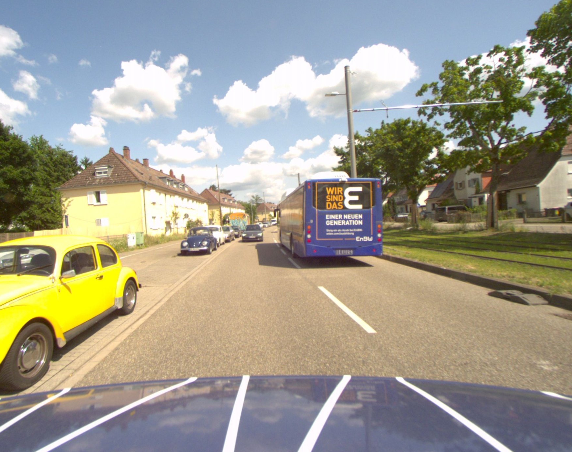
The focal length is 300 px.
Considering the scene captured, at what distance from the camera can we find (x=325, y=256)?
8.92m

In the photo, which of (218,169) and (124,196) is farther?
(218,169)

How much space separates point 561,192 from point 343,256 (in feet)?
118

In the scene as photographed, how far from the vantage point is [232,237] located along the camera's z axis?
25398mm

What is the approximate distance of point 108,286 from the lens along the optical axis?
4346 millimetres

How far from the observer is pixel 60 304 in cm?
327

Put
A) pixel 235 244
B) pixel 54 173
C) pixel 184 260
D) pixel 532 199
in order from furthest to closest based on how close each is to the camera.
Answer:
pixel 54 173 → pixel 532 199 → pixel 235 244 → pixel 184 260

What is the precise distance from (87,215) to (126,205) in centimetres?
440

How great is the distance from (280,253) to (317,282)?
8.01m

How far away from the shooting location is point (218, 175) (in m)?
45.9

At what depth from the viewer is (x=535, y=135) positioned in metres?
22.6

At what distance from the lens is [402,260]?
1124 centimetres

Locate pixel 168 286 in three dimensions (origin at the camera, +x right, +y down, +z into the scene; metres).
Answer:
(-3.31, 1.70, 7.96)

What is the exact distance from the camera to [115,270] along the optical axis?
190 inches

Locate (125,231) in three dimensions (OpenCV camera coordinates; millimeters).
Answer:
(-14367, 481, 24872)

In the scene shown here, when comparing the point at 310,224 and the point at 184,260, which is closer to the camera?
the point at 310,224

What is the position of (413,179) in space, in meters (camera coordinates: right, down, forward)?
(11.06, -4.14, 28.59)

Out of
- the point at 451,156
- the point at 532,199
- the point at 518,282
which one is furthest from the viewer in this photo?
the point at 532,199

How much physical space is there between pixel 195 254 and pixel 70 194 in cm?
2135

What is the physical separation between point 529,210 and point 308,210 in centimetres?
3553

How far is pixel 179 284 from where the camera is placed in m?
8.24

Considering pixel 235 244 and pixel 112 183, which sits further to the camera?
pixel 112 183

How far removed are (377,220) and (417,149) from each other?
823 inches
